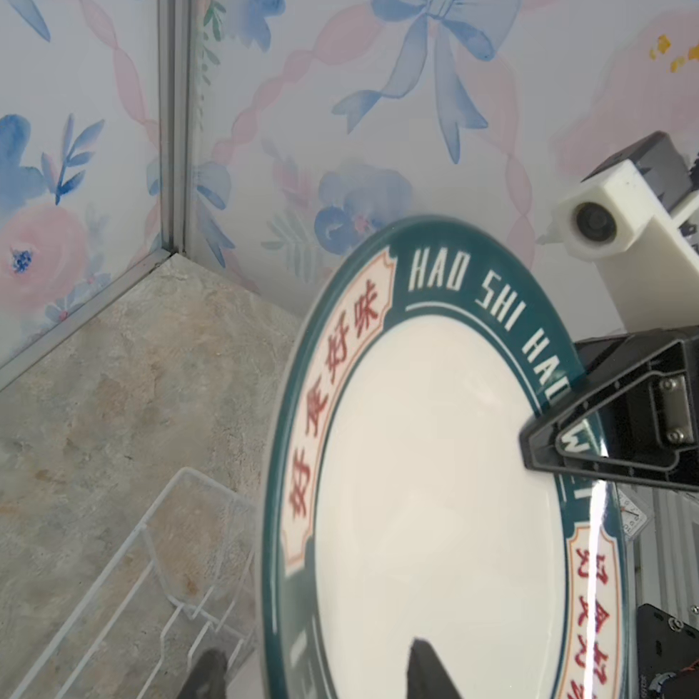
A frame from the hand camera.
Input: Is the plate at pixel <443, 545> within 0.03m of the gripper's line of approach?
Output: no
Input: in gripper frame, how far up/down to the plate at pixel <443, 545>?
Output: down 0.022m
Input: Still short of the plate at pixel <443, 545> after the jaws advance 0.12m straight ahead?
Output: no
